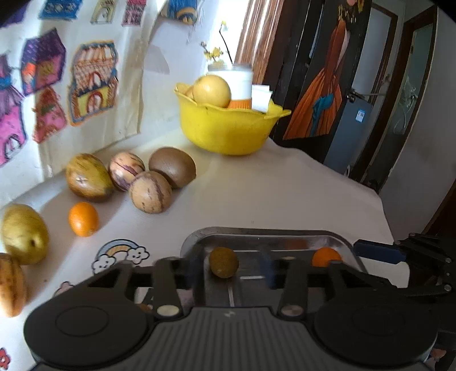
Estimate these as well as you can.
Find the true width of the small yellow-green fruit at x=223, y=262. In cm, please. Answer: 2.6 centimeters
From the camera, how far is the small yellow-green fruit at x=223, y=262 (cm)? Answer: 17.4 centimeters
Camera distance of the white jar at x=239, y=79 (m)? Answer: 0.301 meters
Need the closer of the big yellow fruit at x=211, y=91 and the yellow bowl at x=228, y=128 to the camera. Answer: the big yellow fruit
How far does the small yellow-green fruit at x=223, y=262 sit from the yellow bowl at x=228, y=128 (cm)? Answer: 21.1 centimeters
